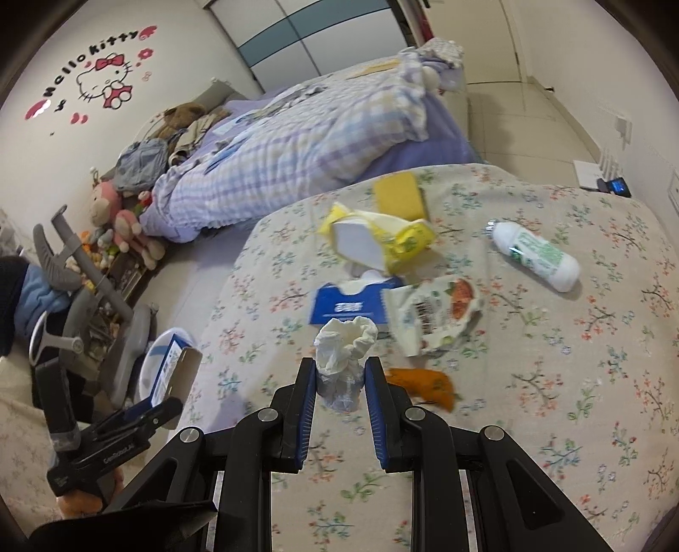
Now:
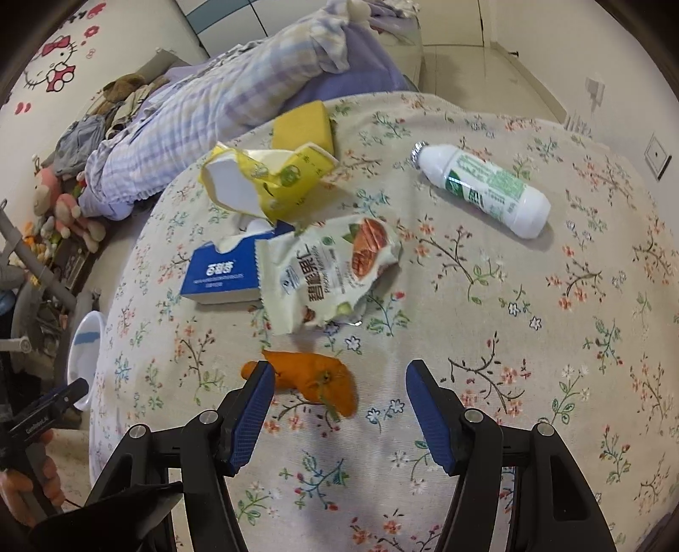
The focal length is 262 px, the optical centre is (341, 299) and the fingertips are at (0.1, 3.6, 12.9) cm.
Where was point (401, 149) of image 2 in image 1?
[476, 219]
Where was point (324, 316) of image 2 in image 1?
[433, 345]
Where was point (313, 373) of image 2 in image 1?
[429, 382]
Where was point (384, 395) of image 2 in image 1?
[473, 396]
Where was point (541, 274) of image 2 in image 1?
[571, 316]
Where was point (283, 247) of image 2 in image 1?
[403, 296]
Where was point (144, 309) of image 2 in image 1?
[257, 333]
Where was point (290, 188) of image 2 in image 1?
[409, 253]
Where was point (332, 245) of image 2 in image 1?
[438, 296]
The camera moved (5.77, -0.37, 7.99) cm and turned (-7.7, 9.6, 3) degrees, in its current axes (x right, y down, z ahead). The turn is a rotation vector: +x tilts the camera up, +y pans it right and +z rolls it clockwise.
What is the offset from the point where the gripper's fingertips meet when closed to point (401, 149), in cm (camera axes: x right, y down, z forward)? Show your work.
In image 1: (476, 219)
Lens distortion: too large to triangulate
Depth: about 21.7 cm
Right of the camera: about 5.7 cm
Down from the camera: about -14.3 cm
From the fingertips = (right, down, depth) - fingertips = (5.7, -14.3, 21.7) - (0.1, 3.6, 12.9) = (5.6, -17.9, 8.8) cm
Would closing now pinch that exact spot? no
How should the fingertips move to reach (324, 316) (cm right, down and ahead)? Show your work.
In image 1: (433, 345)
Lens distortion: too large to triangulate
Depth: about 16.3 cm
Right of the camera = (x - centre x) * depth / focal length = (324 - 341) * 16.3 / 262 = -1.1 cm
Down from the camera = (y - centre y) * depth / focal length = (316 - 299) * 16.3 / 262 = 1.1 cm
From the fingertips = (right, down, depth) - fingertips = (-1.1, 1.1, 16.3) - (0.1, 3.6, 12.9) = (-1.2, -2.5, 3.4) cm
Would closing now pinch that exact spot? no
